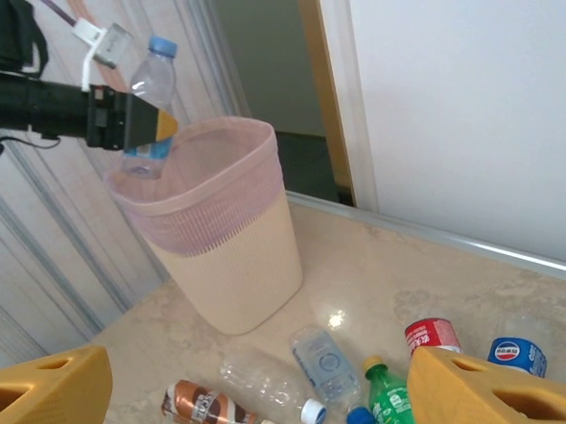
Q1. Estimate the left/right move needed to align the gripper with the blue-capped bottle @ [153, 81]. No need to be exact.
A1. left by 12 cm

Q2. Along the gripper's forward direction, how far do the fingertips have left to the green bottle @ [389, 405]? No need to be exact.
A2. 23 cm

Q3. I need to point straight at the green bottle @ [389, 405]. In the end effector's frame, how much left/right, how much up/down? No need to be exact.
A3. right by 15 cm, down by 31 cm

